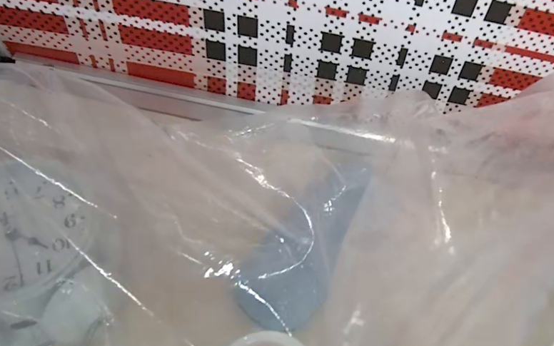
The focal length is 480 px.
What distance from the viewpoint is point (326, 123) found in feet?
1.653

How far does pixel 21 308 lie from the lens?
31.9 cm

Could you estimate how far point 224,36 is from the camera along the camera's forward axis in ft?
1.579

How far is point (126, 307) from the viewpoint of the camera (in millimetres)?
368

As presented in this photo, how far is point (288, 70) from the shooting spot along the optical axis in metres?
0.500

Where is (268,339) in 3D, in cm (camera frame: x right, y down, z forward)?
(-0.2, 11.0, 35.1)

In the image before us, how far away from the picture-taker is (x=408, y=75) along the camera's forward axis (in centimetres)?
47.2

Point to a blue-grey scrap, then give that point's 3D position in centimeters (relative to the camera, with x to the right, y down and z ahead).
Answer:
[291,261], at (1.5, 6.5, 38.5)

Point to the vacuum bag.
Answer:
(491, 247)

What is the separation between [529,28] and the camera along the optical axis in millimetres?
398

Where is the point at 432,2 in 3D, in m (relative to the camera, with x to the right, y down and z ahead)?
(0.139, -0.142, 0.402)

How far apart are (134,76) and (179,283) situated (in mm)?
250

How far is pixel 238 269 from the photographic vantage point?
385 mm
